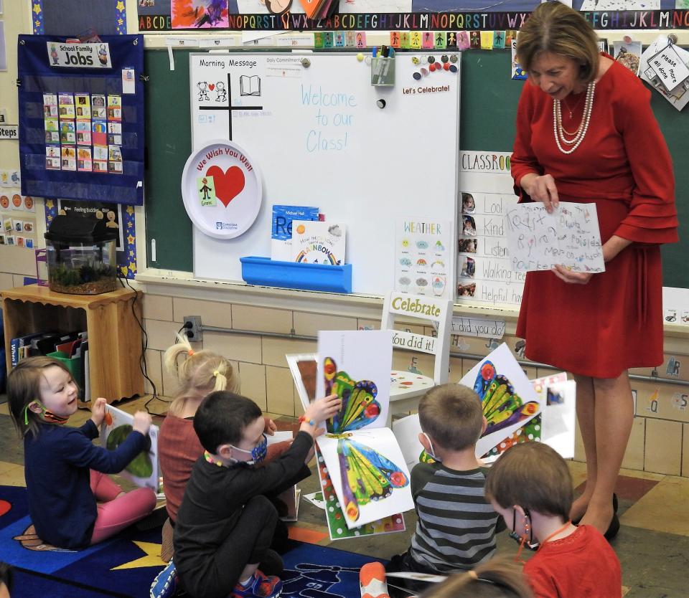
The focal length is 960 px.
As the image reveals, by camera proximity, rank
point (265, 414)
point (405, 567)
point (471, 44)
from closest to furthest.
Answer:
point (405, 567) → point (471, 44) → point (265, 414)

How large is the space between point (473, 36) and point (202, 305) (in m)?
1.84

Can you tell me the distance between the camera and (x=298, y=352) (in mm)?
4477

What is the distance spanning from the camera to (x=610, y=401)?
10.0 feet

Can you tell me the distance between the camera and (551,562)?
2057mm

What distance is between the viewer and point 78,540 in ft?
10.6

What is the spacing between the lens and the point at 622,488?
3674 mm

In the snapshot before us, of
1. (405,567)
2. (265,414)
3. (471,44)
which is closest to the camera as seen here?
(405,567)

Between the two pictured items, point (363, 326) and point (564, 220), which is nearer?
point (564, 220)

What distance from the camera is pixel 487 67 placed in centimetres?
381

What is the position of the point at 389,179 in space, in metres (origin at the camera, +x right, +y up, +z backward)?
(0.19, 0.51, -4.08)

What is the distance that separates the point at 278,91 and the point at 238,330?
3.78 feet

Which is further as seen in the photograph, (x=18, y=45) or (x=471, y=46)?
(x=18, y=45)

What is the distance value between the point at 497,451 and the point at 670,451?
1165mm

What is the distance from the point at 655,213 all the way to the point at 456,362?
142 cm

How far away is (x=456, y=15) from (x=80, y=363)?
2.46 metres

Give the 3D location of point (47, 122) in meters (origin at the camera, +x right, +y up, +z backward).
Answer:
(-1.52, 0.90, -4.89)

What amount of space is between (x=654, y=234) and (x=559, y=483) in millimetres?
1078

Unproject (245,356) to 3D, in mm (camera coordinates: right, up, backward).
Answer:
(-480, -279, -4621)

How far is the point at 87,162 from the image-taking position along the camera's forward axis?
4.82 meters

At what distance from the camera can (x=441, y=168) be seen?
395cm

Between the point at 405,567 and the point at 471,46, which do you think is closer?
the point at 405,567

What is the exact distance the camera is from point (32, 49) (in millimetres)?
4820
